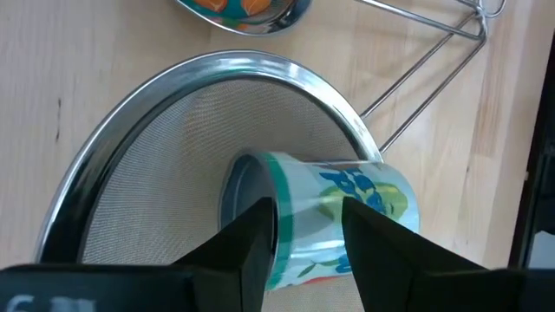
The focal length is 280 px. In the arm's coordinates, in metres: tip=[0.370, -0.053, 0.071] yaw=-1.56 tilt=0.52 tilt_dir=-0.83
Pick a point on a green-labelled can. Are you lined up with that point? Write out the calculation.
Green-labelled can: pixel (334, 212)
Going straight down, the gripper lands at: (306, 208)
Error right in the image ~ 0.010 m
Error up in the image ~ -0.002 m
Image right, in the arm's axes = (cos(yaw), sin(yaw)) = (cos(-1.56), sin(-1.56)) = (0.011, -1.000)
Image up, in the arm's axes = (-sin(yaw), cos(yaw)) = (1.000, 0.011)
Move = error right * image right + error up * image up = 0.010 * (0.011, -1.000) + (-0.002) * (1.000, 0.011) = (-0.002, -0.010) m
New position = tip + move = (0.370, -0.053) + (-0.002, -0.010) = (0.368, -0.063) m
Distance to move = sqrt((-0.002)**2 + (-0.010)**2) = 0.010 m
Lined up (within 0.02 m)? 0.010 < 0.02, so yes
